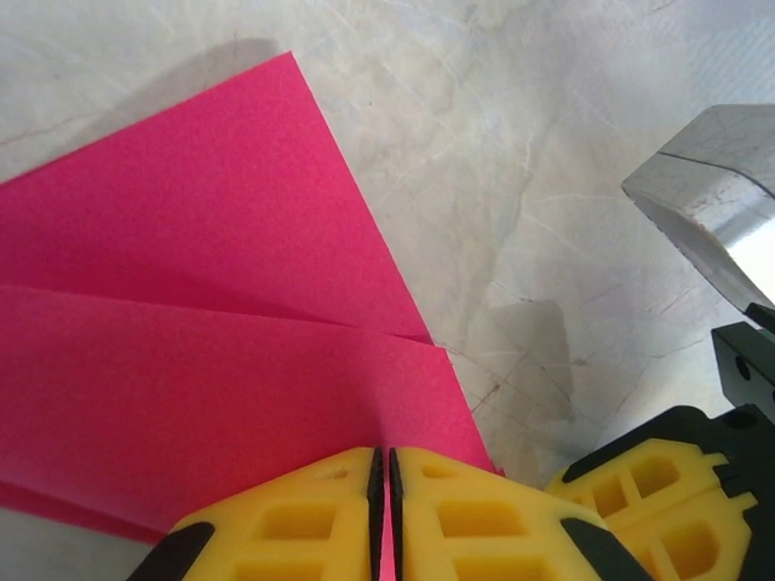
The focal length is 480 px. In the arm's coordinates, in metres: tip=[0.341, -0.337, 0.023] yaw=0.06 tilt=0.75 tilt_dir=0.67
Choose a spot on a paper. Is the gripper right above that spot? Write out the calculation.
Paper: at (147, 412)
Spot straight below the gripper: (374, 466)
Gap right in the image ≈ -0.041 m
Gap up in the image ≈ 0.019 m
Image right, in the arm's axes = (cos(yaw), sin(yaw)) = (cos(0.06), sin(0.06)) = (0.998, 0.060)
Image up, in the arm's axes = (-sin(yaw), cos(yaw)) = (-0.060, 0.998)
Move = gap right × image right + gap up × image up = -0.041 × (0.998, 0.060) + 0.019 × (-0.060, 0.998) = (-0.042, 0.017) m
Target = tip + move = (0.341, -0.337) + (-0.042, 0.017) = (0.299, -0.320) m
Distance to move = √((-0.042)² + 0.017²) = 0.045 m
Lined up (within 0.02 m)? 0.045 ≥ 0.02, so no
